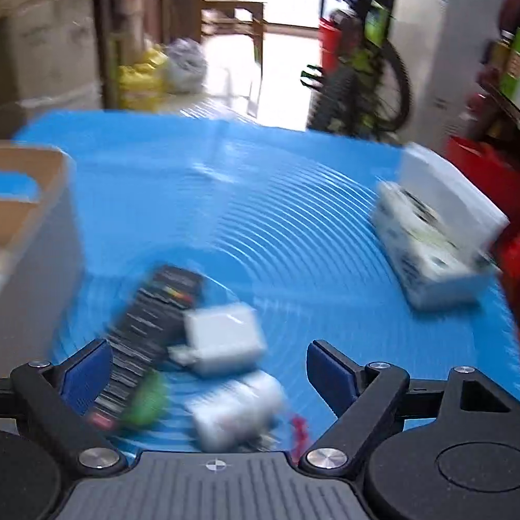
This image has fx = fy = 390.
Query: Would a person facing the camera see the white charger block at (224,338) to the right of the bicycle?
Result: Yes
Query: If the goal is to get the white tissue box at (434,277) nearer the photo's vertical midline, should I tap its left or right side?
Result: Right
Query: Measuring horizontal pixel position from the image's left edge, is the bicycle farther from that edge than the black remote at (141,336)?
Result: Yes
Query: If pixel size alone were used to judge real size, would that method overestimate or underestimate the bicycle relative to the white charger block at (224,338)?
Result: Underestimate
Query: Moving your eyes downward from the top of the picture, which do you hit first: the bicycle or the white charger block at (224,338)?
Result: The bicycle
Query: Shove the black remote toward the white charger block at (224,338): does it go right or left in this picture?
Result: Right
